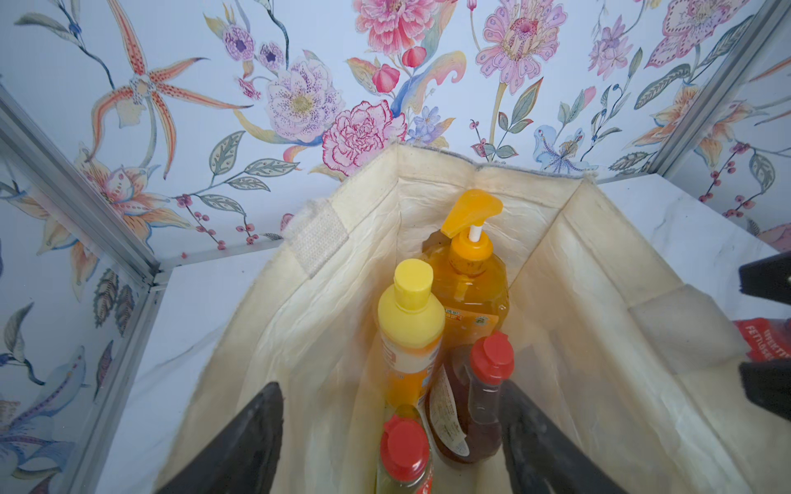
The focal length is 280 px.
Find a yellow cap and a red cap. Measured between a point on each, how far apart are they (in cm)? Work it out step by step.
Yellow cap: pixel (413, 278), depth ≈ 18.8 cm
Red cap: pixel (492, 350), depth ≈ 19.1 cm
Offset across the image ≈ 7.2 cm
Depth offset = 19.1 − 18.8 = 0.3 cm
Distance = √(offset across the image² + depth offset²) = √(7.2² + 0.3²) = 7.2 cm
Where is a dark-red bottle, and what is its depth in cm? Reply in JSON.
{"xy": [462, 404], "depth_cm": 22.6}
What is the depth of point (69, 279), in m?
0.399
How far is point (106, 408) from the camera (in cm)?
38.4
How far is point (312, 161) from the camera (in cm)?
49.1
